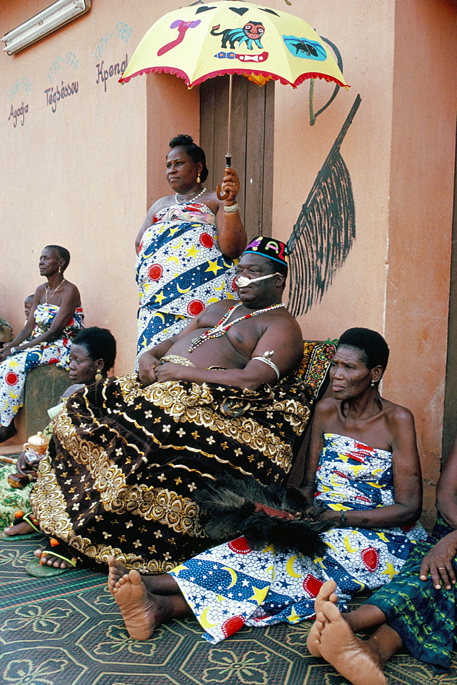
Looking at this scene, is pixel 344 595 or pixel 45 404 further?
pixel 45 404

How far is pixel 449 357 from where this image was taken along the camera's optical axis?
3926 millimetres

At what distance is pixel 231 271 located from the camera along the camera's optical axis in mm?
4133

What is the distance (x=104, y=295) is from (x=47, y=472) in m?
2.80

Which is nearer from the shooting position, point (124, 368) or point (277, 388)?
point (277, 388)

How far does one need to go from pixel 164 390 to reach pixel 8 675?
132cm

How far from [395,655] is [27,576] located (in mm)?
1690

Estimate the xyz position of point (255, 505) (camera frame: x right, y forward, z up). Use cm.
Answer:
(11, 271, -67)

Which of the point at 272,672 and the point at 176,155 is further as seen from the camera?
the point at 176,155

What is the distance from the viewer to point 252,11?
3527mm

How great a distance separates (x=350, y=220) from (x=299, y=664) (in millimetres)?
2469

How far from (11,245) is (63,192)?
1.36 m

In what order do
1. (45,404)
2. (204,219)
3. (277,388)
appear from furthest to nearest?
(45,404) → (204,219) → (277,388)

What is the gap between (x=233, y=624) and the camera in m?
2.51

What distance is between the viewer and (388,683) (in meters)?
2.19

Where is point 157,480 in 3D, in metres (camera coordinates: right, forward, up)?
(-0.32, 3.02, -0.63)

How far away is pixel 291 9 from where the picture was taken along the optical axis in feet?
13.9

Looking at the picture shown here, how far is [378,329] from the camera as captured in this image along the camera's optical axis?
3.70 m

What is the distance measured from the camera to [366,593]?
9.43ft

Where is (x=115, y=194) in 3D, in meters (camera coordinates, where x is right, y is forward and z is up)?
(-1.00, 5.85, 1.31)

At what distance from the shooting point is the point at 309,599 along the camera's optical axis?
105 inches

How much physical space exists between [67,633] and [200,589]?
52cm

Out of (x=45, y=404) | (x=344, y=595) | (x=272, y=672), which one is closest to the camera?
(x=272, y=672)
